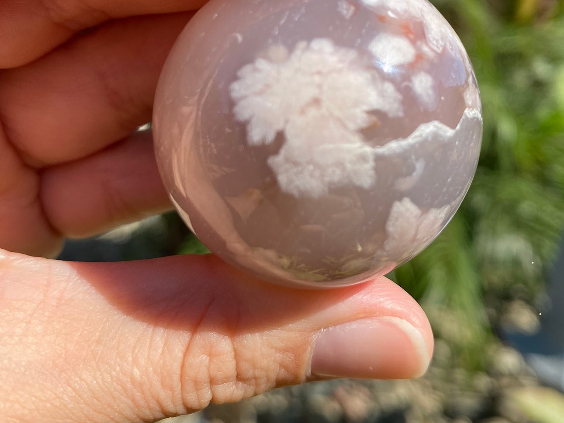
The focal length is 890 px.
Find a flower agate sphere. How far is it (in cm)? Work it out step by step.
Position in the image: (318, 126)
Endpoints: (161, 169), (475, 81)
Span in the image = sqrt((475 - 161)**2 + (169 - 81)**2) = 326 px
Real span ~ 4.3 cm
Depth = focal length * real span / span in the image = 890 * 4.3 / 326 = 11.7 cm
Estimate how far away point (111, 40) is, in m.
0.159
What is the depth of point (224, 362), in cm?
12.5
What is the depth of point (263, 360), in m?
0.127
